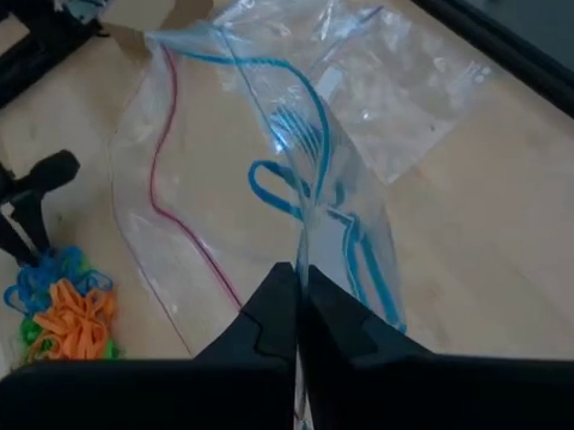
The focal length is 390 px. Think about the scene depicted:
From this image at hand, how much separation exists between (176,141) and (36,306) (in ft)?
0.774

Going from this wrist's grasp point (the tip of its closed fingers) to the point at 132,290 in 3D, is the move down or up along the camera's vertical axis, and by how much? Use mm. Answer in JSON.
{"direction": "down", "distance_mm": 61}

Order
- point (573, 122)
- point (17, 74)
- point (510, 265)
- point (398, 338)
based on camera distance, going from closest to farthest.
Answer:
point (398, 338) → point (510, 265) → point (573, 122) → point (17, 74)

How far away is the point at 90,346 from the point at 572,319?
40.3 cm

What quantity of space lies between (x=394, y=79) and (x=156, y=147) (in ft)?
0.897

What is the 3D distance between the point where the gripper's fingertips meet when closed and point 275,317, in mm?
37

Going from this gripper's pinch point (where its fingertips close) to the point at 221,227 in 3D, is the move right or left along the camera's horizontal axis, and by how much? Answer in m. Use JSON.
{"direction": "left", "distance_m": 0.069}

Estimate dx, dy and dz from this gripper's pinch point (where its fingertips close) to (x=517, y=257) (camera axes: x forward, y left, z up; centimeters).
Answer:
(21.7, -18.3, -1.5)

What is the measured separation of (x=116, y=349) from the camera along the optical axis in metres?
0.373

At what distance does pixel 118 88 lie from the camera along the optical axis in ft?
1.629

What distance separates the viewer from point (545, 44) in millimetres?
366

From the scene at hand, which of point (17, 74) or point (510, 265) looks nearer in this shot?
point (510, 265)

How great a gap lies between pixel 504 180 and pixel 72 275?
434mm

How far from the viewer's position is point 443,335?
31.9 cm

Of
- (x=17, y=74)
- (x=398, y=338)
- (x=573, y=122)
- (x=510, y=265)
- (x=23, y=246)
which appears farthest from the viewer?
(x=17, y=74)

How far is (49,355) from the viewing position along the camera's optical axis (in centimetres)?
35.4

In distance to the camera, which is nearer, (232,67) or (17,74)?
(232,67)

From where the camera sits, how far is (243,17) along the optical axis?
48.4 centimetres

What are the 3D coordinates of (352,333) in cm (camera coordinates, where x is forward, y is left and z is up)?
(6.7, -1.1, -2.0)

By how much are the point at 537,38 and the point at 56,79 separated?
1.911ft

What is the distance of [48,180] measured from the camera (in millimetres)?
384

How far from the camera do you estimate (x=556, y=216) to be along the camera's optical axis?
331mm

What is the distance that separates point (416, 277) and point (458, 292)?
0.109ft

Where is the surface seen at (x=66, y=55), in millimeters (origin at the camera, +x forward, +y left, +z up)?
(542, 324, 234)

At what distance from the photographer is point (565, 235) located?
1.066 feet

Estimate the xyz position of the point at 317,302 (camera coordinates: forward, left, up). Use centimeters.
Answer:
(8.0, -0.6, -1.8)

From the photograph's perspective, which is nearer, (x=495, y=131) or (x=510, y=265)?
(x=510, y=265)
